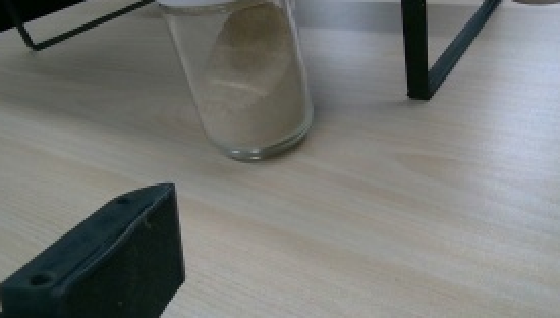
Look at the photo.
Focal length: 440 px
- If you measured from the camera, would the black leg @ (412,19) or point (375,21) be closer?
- the black leg @ (412,19)
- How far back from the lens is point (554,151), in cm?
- 24.4 centimeters
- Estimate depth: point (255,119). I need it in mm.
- 276 millimeters
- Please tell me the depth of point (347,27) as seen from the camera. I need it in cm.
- 47.1 centimeters
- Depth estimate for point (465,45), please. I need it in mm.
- 377 millimeters
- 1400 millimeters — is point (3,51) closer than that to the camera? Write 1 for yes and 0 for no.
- 1
